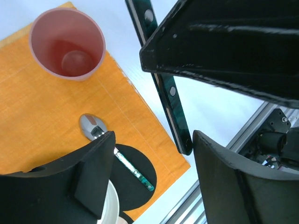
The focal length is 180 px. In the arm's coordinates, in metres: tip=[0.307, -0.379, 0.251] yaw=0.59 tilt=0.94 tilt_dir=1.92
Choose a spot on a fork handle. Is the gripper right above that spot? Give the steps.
Fork handle: pixel (168, 93)
Spot straight below the gripper: (119, 125)
Offset right in the picture ≈ 0.000 m
Offset up in the picture ≈ 0.031 m
Picture right, in the arm's axes = (cos(yaw), sin(yaw)) = (cos(0.59), sin(0.59)) = (0.831, 0.556)
Picture up, in the arm's axes = (-sin(yaw), cos(yaw)) = (-0.556, 0.831)
Move = offset right × picture right + offset up × picture up = 0.000 × (0.831, 0.556) + 0.031 × (-0.556, 0.831) = (-0.017, 0.026) m
Target = tip + move = (0.307, -0.379) + (-0.017, 0.026) = (0.290, -0.353) m
Length of the move = √((-0.017)² + 0.026²) = 0.031 m
Lined up (within 0.02 m)? 0.031 ≥ 0.02, so no
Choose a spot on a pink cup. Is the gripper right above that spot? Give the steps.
Pink cup: pixel (68, 44)
Spot straight below the gripper: (119, 125)
Offset right in the picture ≈ -0.093 m
Offset up in the picture ≈ 0.141 m
Picture right, in the arm's axes = (cos(yaw), sin(yaw)) = (cos(0.59), sin(0.59)) = (0.831, 0.556)
Picture up, in the arm's axes = (-sin(yaw), cos(yaw)) = (-0.556, 0.831)
Move = offset right × picture right + offset up × picture up = -0.093 × (0.831, 0.556) + 0.141 × (-0.556, 0.831) = (-0.156, 0.065) m
Target = tip + move = (0.307, -0.379) + (-0.156, 0.065) = (0.151, -0.314) m
Length of the move = √((-0.156)² + 0.065²) = 0.169 m
Lined up (within 0.02 m)? 0.169 ≥ 0.02, so no
